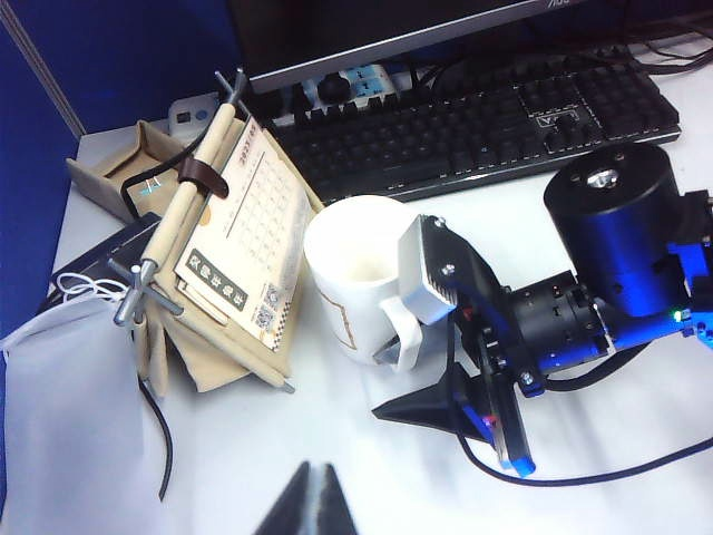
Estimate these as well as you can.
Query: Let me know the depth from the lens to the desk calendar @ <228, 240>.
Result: about 15.1 in
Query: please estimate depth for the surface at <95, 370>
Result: about 16.0 in
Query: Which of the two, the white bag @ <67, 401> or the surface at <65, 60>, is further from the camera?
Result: the surface at <65, 60>
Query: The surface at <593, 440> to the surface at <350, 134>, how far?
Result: about 14.9 in
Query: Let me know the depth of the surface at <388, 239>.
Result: about 14.0 in
